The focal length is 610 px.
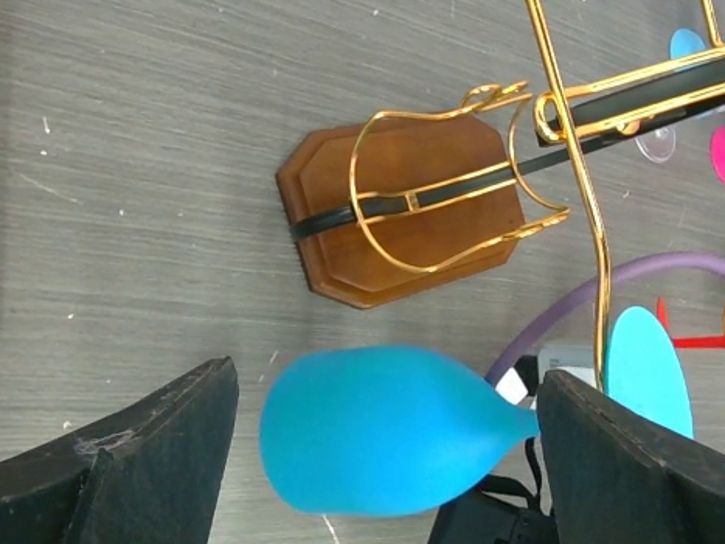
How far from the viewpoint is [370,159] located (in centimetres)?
47.3

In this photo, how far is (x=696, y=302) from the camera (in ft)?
2.143

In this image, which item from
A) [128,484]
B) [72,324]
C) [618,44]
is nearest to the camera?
[128,484]

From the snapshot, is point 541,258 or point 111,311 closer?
point 111,311

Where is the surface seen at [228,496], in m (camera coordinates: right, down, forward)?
(-0.089, 0.150, 0.403)

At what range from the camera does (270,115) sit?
1.500 feet

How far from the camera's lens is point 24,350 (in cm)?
36.5

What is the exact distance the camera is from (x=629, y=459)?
8.8 cm

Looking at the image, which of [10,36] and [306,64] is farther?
[306,64]

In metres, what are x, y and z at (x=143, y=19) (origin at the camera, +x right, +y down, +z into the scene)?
(-0.147, -0.170, 0.426)

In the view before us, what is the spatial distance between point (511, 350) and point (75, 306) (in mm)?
265

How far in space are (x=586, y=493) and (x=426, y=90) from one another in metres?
0.461

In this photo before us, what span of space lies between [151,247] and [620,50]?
53.1 centimetres

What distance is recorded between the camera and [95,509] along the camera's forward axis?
7.9 centimetres

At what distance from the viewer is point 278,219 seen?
448 millimetres

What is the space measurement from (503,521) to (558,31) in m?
0.488

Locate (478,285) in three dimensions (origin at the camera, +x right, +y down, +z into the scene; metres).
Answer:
(0.101, 0.012, 0.521)

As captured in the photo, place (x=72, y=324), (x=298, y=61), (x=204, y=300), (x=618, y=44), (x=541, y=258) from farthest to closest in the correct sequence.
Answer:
(x=618, y=44)
(x=541, y=258)
(x=298, y=61)
(x=204, y=300)
(x=72, y=324)

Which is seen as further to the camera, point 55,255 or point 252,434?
point 252,434

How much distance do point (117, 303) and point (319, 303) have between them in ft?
0.452

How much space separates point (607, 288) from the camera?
0.680 feet

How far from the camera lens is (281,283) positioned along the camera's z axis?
17.42 inches

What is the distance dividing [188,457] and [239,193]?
13.41 inches
